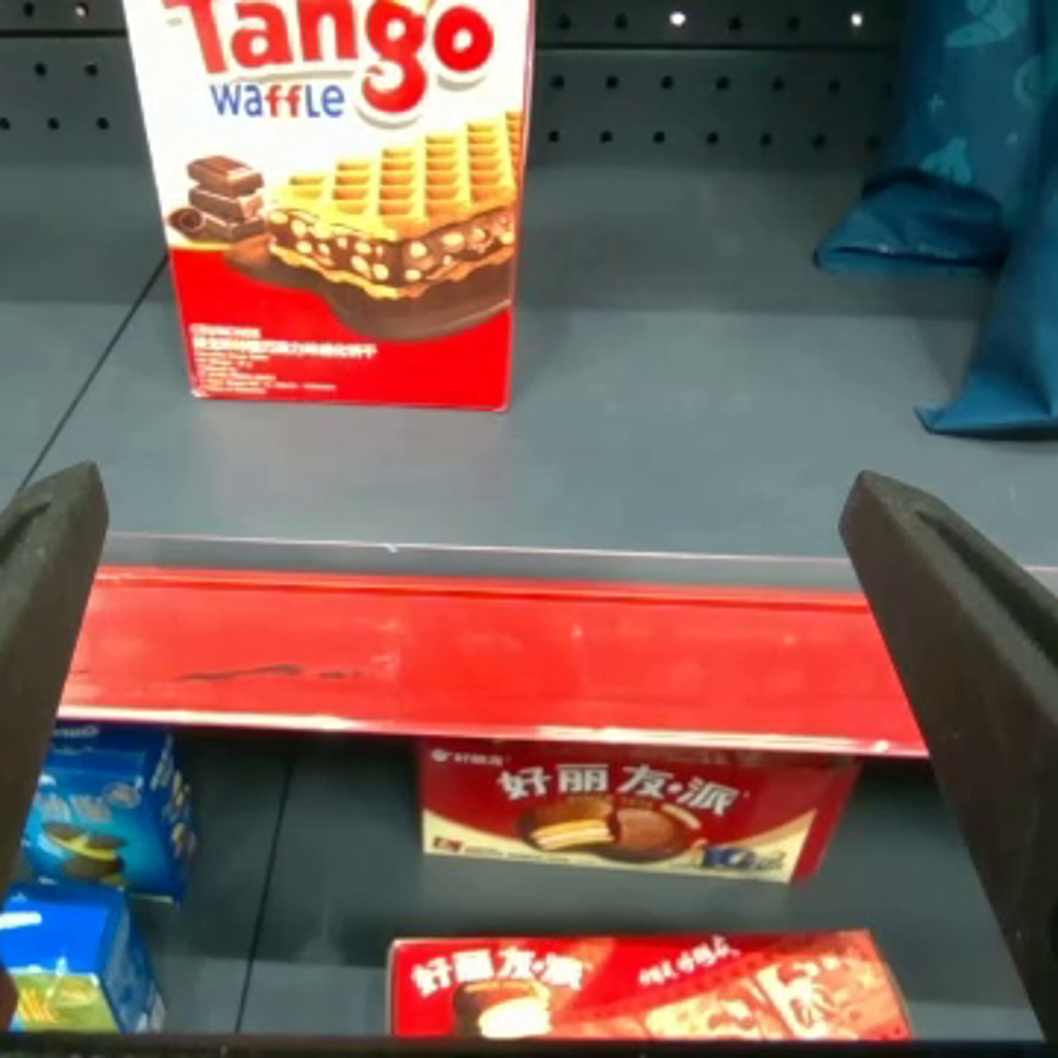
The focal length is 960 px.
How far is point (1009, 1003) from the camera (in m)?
0.563
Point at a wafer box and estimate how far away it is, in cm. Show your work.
Position in the image: (336, 107)
Edge pixels: (163, 204), (518, 204)
Span in the image = 518 - 163 = 355 px
Real span: about 10.2 cm
Depth = focal length * real span / span in the image = 960 * 10.2 / 355 = 27.6 cm
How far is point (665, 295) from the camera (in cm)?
36.7
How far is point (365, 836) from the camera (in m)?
0.653
